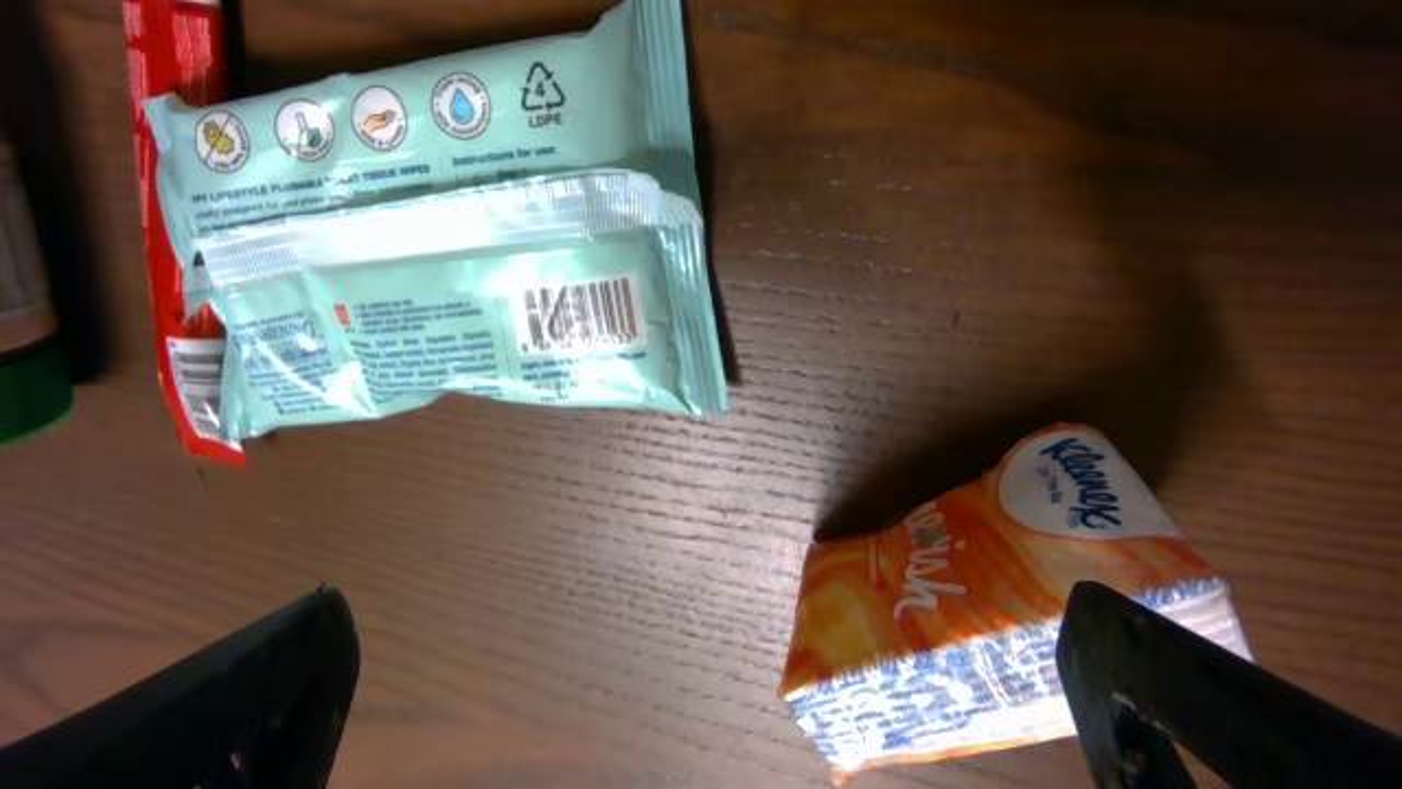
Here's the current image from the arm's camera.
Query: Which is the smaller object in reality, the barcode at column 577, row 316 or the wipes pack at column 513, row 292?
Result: barcode
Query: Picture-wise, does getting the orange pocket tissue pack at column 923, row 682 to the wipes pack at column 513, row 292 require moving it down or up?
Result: up
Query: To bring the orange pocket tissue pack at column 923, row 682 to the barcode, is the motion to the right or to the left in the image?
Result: left
